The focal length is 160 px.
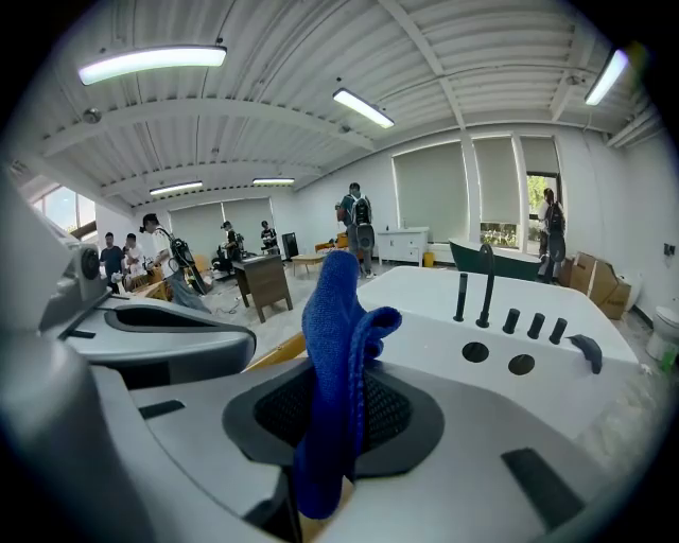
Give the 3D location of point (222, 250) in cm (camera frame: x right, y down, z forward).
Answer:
(-341.3, -90.9, 421.6)

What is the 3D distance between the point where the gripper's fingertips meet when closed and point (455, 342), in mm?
680

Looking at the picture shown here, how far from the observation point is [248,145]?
230.2cm

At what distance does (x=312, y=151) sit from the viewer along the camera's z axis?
3.077 meters

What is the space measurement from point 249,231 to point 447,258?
5499 mm

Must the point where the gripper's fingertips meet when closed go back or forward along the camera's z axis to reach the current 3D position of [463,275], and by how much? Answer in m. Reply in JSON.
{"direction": "forward", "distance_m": 0.380}

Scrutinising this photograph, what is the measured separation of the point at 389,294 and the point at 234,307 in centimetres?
251.4

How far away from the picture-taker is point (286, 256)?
5.509 metres

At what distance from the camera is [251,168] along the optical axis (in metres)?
3.099

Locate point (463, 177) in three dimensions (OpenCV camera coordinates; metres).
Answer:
(2.399, -1.956, 2.266)

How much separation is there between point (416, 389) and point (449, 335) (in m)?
0.667

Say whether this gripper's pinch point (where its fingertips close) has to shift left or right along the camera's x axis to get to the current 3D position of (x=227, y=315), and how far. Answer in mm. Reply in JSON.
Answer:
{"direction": "left", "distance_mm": 1625}

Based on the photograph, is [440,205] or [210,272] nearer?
[440,205]

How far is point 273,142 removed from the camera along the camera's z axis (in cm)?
242.9

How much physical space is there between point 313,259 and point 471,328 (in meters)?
2.924

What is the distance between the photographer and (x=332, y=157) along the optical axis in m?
3.533

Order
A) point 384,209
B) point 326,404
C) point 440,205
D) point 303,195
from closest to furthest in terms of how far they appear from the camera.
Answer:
1. point 326,404
2. point 440,205
3. point 384,209
4. point 303,195

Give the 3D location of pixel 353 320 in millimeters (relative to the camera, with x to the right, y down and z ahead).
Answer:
(11, 25, 101)

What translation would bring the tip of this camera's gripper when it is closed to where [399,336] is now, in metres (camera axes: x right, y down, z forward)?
(0.317, 0.220, 0.630)

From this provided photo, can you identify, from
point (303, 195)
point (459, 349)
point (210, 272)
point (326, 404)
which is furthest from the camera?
point (303, 195)

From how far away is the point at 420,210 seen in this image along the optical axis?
3.065 metres

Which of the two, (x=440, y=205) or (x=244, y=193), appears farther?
(x=244, y=193)

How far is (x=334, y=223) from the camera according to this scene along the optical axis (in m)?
4.616

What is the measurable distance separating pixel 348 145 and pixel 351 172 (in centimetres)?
74.0

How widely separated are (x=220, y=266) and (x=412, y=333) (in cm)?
523.1

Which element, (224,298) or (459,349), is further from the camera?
(224,298)

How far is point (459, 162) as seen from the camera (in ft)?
7.160
